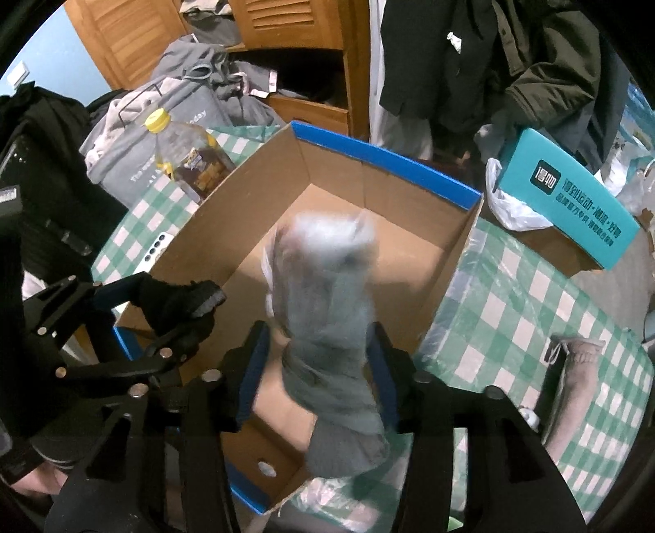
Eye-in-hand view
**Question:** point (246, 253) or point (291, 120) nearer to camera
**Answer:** Point (246, 253).

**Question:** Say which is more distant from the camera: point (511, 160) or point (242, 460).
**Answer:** Point (511, 160).

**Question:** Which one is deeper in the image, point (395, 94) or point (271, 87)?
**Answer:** Point (271, 87).

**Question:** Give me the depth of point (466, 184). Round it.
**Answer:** 23 inches.

